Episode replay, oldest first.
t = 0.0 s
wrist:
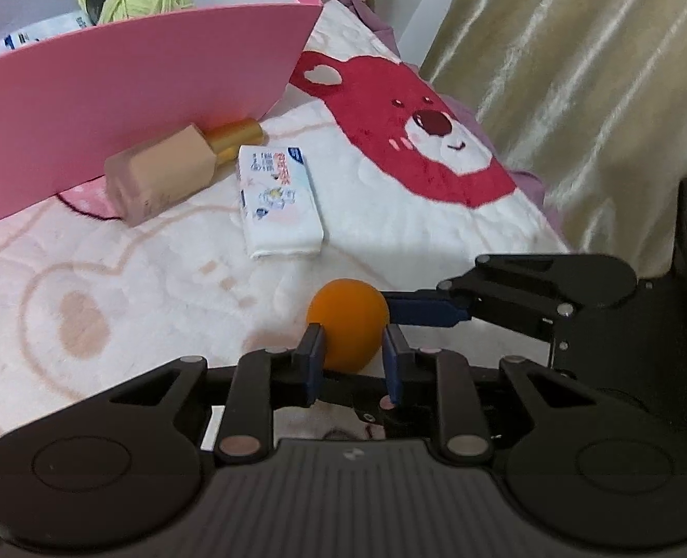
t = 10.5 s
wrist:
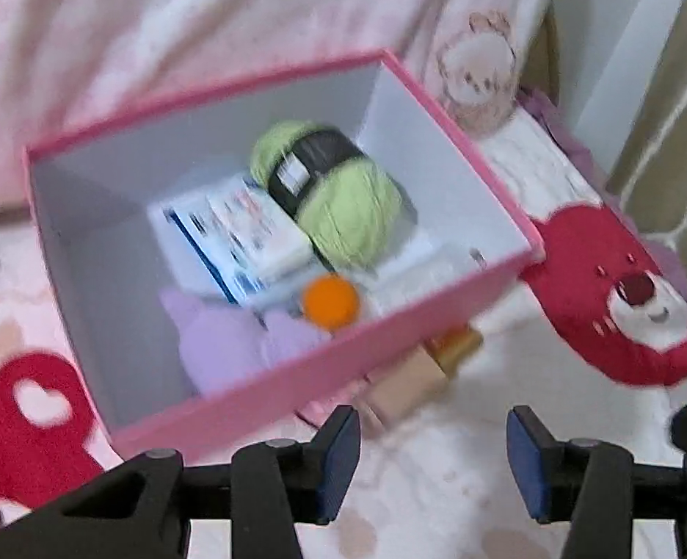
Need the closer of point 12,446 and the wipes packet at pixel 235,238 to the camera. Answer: point 12,446
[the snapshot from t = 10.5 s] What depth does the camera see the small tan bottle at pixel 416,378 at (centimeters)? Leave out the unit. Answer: 36.2
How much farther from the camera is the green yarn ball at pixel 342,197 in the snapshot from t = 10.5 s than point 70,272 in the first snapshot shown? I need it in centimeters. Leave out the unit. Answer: 20.9
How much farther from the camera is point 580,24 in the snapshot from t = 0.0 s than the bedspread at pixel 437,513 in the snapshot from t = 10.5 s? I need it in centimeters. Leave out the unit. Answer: 10.7
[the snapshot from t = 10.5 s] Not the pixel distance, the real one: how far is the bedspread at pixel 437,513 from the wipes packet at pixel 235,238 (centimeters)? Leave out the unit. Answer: 23.4
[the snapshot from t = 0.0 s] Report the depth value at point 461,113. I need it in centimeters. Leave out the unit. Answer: 39.7
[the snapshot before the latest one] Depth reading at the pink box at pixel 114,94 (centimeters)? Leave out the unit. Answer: 15.3
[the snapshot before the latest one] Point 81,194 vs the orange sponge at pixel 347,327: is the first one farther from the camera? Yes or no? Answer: Yes.
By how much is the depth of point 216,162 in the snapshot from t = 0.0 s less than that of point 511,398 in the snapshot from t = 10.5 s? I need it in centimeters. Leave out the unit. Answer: 15.8
